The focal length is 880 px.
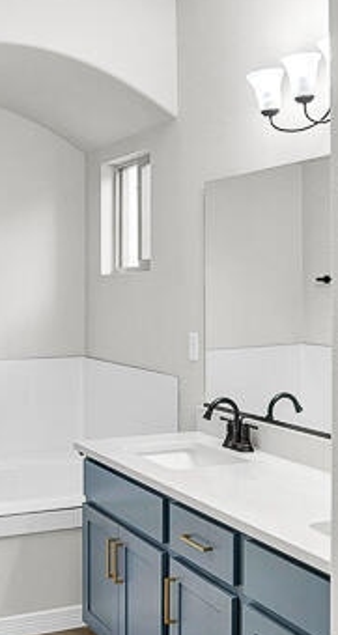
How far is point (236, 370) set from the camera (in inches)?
135

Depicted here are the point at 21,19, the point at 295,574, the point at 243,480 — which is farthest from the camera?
the point at 21,19

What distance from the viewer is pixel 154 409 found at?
4.06 metres

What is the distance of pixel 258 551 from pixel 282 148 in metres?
1.43

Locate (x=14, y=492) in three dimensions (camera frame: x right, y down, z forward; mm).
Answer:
(-820, 918, 4667)

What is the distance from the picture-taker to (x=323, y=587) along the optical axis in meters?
2.06

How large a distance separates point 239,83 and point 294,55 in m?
0.52

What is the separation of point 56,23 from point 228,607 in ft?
7.79

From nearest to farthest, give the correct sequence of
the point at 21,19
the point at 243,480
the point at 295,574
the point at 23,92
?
the point at 295,574 → the point at 243,480 → the point at 21,19 → the point at 23,92

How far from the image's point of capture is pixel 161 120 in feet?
12.7

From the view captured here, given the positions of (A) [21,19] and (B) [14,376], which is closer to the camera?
(A) [21,19]

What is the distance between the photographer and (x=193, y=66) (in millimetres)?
3668

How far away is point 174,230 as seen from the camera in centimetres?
384

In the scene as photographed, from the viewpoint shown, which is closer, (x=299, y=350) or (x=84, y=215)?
(x=299, y=350)

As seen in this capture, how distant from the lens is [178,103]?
12.4 ft

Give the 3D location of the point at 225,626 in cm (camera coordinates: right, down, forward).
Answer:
(15, 86, 251)

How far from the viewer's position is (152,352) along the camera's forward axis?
4.11 meters

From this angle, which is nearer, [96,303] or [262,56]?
[262,56]

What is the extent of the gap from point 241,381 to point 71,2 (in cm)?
171

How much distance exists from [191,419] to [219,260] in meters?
0.69

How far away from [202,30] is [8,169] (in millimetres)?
1605

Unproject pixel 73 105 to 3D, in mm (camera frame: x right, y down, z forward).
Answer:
(-463, -1031, 4243)

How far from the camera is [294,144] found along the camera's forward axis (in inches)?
119
